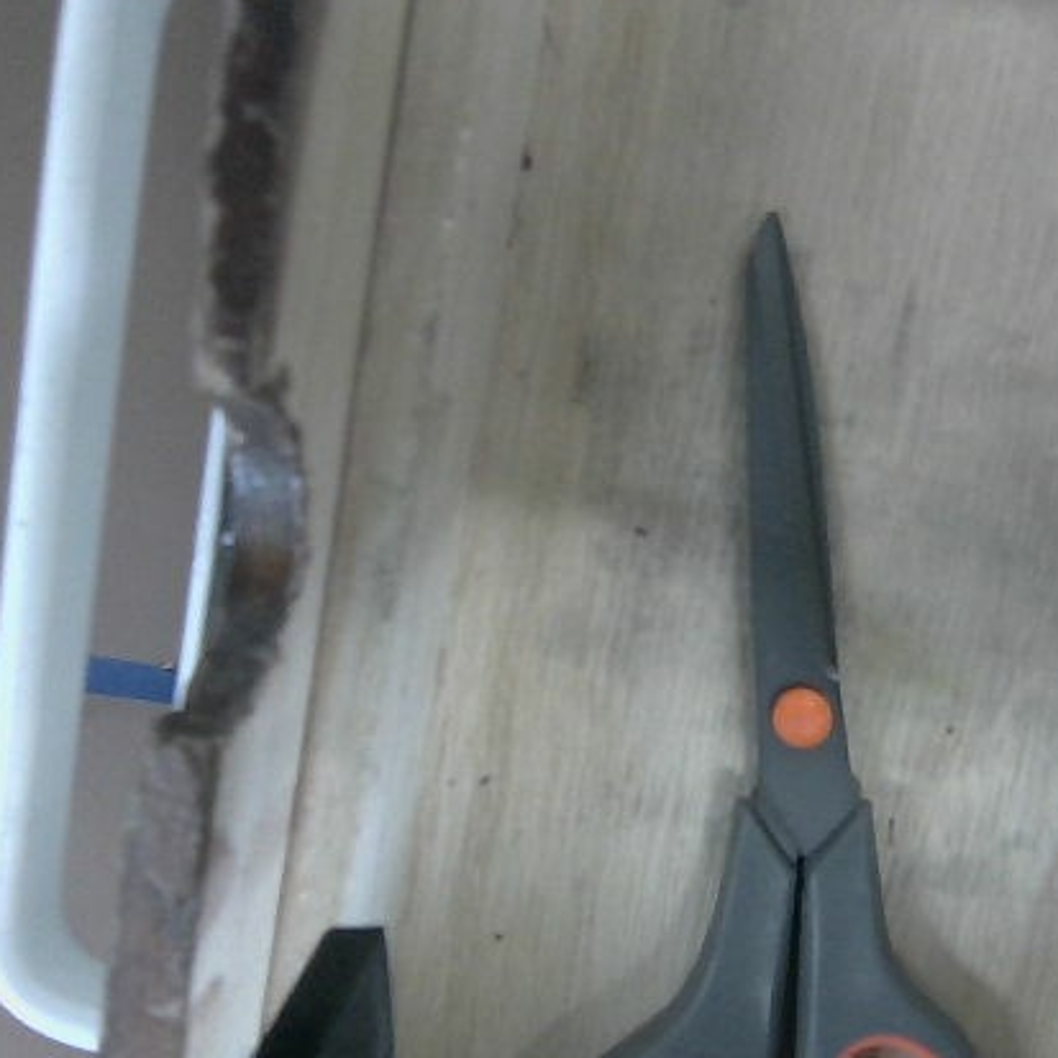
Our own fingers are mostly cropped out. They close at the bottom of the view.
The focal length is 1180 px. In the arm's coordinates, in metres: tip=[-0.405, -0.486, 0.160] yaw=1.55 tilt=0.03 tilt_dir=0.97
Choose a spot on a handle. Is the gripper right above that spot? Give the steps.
Handle: at (42, 972)
Going straight down, the gripper lands at: (723, 947)
Error right in the picture ≈ -0.102 m
Error up in the picture ≈ 0.005 m, after correcting for the viewing angle (in raw pixels, the point is below the landing spot)
Picture right, in the arm's axes = (cos(yaw), sin(yaw)) = (cos(1.55), sin(1.55)) = (0.021, 1.000)
Picture up, in the arm's axes = (-sin(yaw), cos(yaw)) = (-1.000, 0.021)
Move = error right * picture right + error up * picture up = -0.102 * (0.021, 1.000) + 0.005 * (-1.000, 0.021) = (-0.007, -0.102) m
Goal = tip + move = (-0.405, -0.486) + (-0.007, -0.102) = (-0.412, -0.588) m
Distance to move = sqrt((-0.007)^2 + (-0.102)^2) = 0.102 m
Lined up (within 0.02 m)? 0.102 >= 0.02, so no
